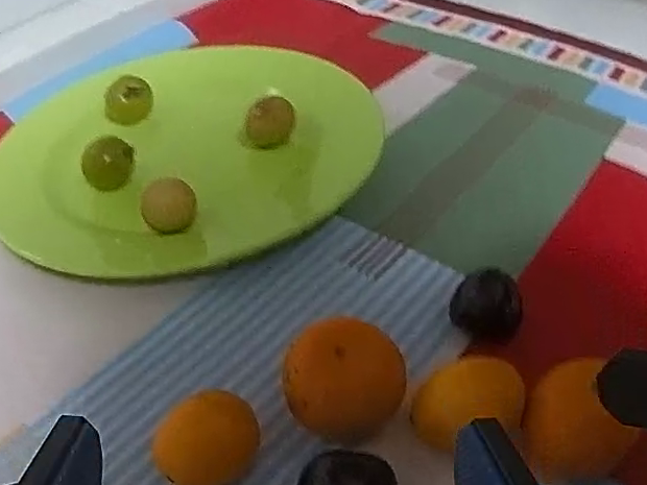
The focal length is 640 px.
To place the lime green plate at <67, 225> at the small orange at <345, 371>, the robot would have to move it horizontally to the right in the image.
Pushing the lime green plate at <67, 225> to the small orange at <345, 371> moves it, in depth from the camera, closer
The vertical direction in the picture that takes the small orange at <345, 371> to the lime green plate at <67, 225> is up.
